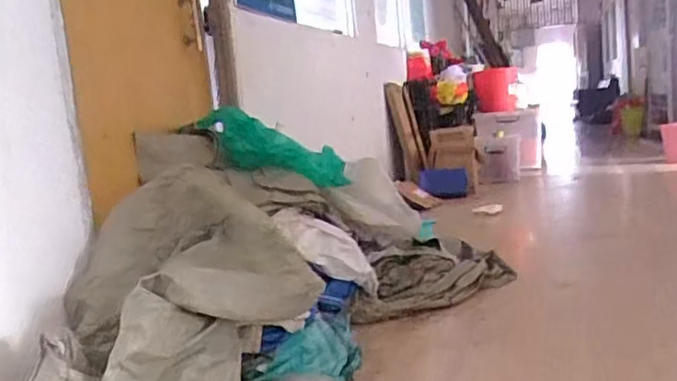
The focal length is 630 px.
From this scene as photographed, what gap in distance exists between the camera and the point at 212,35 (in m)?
2.128

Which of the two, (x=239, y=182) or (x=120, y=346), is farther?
(x=239, y=182)

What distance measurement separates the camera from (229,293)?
1.158m

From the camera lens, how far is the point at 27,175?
51.44 inches

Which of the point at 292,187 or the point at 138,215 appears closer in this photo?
the point at 138,215

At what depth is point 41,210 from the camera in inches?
52.37

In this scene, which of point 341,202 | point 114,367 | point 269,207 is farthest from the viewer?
point 341,202

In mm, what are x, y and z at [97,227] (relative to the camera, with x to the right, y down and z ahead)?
(-537, 83, 1408)

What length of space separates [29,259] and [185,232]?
321 mm

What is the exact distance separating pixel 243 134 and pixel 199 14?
0.531 m

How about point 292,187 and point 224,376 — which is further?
point 292,187

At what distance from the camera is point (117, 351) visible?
42.01 inches

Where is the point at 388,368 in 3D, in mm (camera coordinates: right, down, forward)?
(115, 407, 1443)

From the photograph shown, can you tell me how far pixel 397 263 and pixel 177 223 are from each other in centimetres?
79.8

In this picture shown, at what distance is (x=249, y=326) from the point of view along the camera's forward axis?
52.75 inches

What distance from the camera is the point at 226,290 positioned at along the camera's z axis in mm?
1158

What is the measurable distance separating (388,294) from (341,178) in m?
0.373

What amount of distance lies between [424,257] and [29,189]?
1164 millimetres

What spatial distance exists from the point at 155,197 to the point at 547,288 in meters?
1.185

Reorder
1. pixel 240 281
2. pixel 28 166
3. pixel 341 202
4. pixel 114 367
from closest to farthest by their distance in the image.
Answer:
pixel 114 367
pixel 240 281
pixel 28 166
pixel 341 202

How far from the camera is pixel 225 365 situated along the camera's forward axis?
47.13 inches

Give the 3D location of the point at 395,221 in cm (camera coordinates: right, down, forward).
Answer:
(17.3, 9.4, 193.1)

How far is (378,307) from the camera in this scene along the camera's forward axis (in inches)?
69.24
